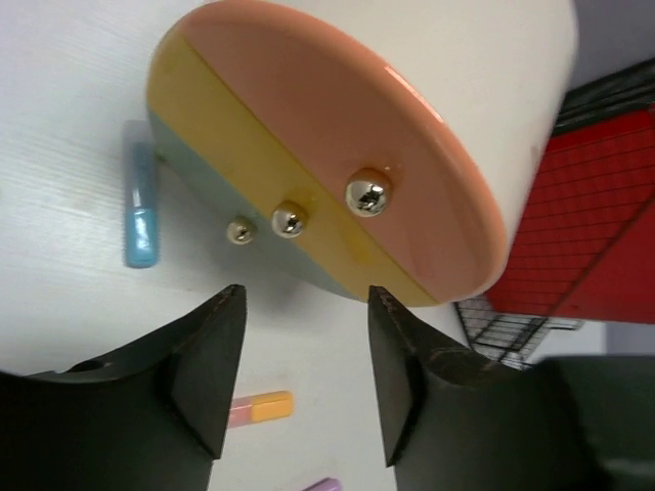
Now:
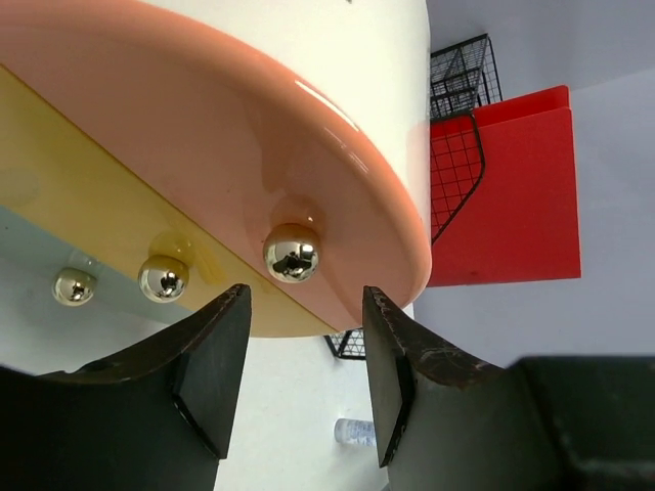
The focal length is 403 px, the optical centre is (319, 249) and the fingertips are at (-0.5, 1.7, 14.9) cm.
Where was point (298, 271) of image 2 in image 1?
[369, 205]
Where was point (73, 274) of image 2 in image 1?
[241, 221]
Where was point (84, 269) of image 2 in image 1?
[250, 219]
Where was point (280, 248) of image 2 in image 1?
[357, 186]
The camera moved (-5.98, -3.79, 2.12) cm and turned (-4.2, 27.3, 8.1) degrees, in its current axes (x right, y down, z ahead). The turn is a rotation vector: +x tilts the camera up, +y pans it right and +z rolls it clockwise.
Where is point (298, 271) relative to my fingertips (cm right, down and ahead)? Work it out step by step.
Match in image 1: (369, 205)
Lens distortion: small
Corrected for the turn = (369, 205) rotated by (4.2, -27.3, -8.1) degrees = (161, 178)
Disparity in x = 161 - 298 = -137 px
Pixels from centre = 161 - 319 = -158 px
Depth = (focal length · move right - pixels from centre · move ahead) / disparity = (403 · (-5.98) - (-158) · 2.12) / (-137) = (-2409.94 - (-334.96)) / (-137) = -2074.98 / (-137) = 15.1 cm
Right of the camera = (x - centre x) · depth / focal length = (298 - 319) · 15.1 / 403 = -0.8 cm
Down from the camera = (y - centre y) · depth / focal length = (271 - 249) · 15.1 / 403 = 0.8 cm
From the fingertips = (right, down, depth) - fingertips = (-0.8, 0.8, 15.1) - (-0.5, 1.7, 14.9) = (-0.3, -0.9, 0.2) cm
Would the fingertips close on that exact spot? maybe
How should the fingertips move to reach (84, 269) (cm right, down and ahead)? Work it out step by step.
Match in image 1: (250, 219)
Lens distortion: small
Corrected for the turn = (250, 219) rotated by (4.2, -27.3, -8.1) degrees = (7, 206)
Disparity in x = 7 - 84 = -77 px
Pixels from centre = 7 - 319 = -312 px
Depth = (focal length · move right - pixels from centre · move ahead) / disparity = (403 · (-5.98) - (-312) · 2.12) / (-77) = (-2409.94 - (-661.44)) / (-77) = -1748.5 / (-77) = 22.7 cm
Right of the camera ≈ -13.4 cm
Down from the camera ≈ 1.2 cm
From the fingertips = (right, down, depth) - fingertips = (-13.4, 1.2, 22.7) - (-0.5, 1.7, 14.9) = (-12.9, -0.5, 7.8) cm
Would the fingertips close on that exact spot? no
